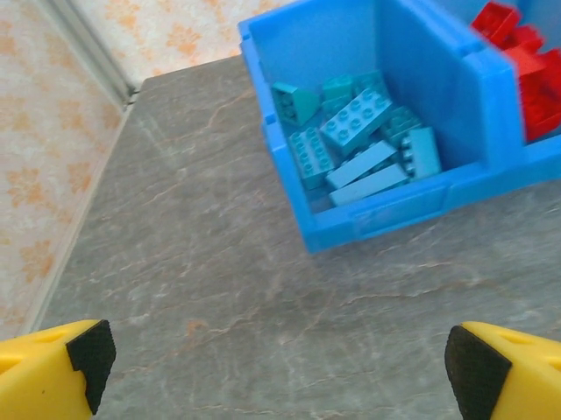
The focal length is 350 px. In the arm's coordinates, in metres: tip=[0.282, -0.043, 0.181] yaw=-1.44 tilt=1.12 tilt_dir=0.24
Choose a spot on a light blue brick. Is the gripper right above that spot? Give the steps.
Light blue brick: pixel (380, 150)
Where the gripper would land: (343, 417)
Error right in the image ≈ 0.060 m
Error up in the image ≈ 0.200 m
Image right, in the arm's axes = (cos(yaw), sin(yaw)) = (cos(-1.44), sin(-1.44)) = (0.130, -0.991)
Image up, in the arm's axes = (-sin(yaw), cos(yaw)) = (0.991, 0.130)
Move = error right × image right + error up × image up = 0.060 × (0.130, -0.991) + 0.200 × (0.991, 0.130) = (0.206, -0.033) m
Target = tip + move = (0.282, -0.043) + (0.206, -0.033) = (0.488, -0.076) m
Distance to move = √(0.206² + (-0.033)²) = 0.209 m
Lined up (within 0.02 m)? 0.209 ≥ 0.02, so no
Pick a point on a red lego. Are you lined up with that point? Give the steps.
Red lego: pixel (497, 19)
Where the gripper would land: (343, 417)
Error right in the image ≈ 0.200 m
Error up in the image ≈ 0.338 m
Image right, in the arm's axes = (cos(yaw), sin(yaw)) = (cos(-1.44), sin(-1.44)) = (0.130, -0.991)
Image up, in the arm's axes = (-sin(yaw), cos(yaw)) = (0.991, 0.130)
Move = error right × image right + error up × image up = 0.200 × (0.130, -0.991) + 0.338 × (0.991, 0.130) = (0.361, -0.154) m
Target = tip + move = (0.282, -0.043) + (0.361, -0.154) = (0.643, -0.197) m
Distance to move = √(0.361² + (-0.154)²) = 0.392 m
Lined up (within 0.02 m)? 0.392 ≥ 0.02, so no
